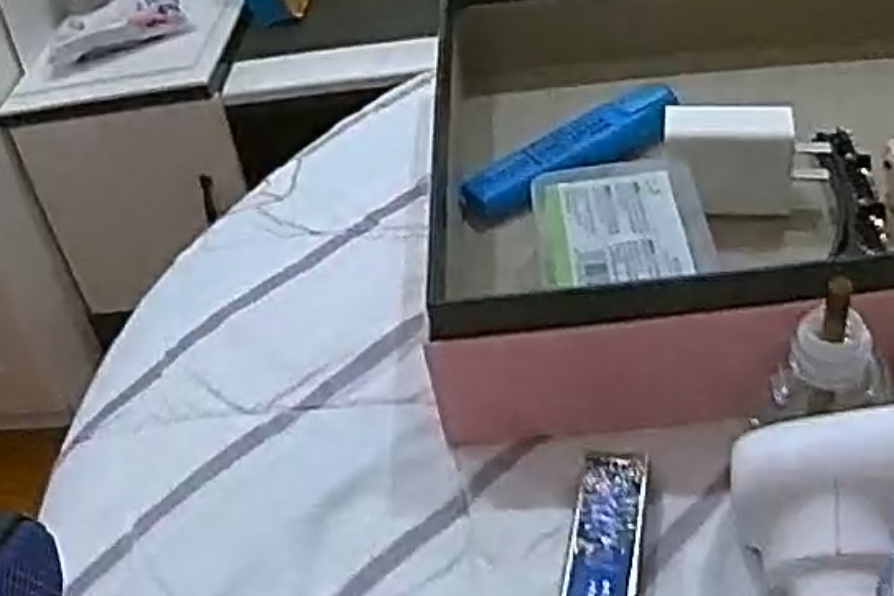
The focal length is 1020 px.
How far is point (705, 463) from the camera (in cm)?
29.9
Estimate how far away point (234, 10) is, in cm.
127.5
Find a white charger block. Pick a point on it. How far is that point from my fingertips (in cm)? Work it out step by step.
Where the fingertips would meet: at (467, 487), depth ≈ 13.1 cm
White charger block: at (736, 153), depth ≈ 36.5 cm
Ahead = object depth − fingertip depth = 36.5 − 13.1 = 23.4 cm
Right of the fingertips ≈ 9.9 cm
Down from the fingertips ≈ -6.0 cm
Distance = √(ahead² + right² + down²) = √(23.4² + 9.9² + (-6.0)²) = 26.1 cm
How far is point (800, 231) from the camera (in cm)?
37.1
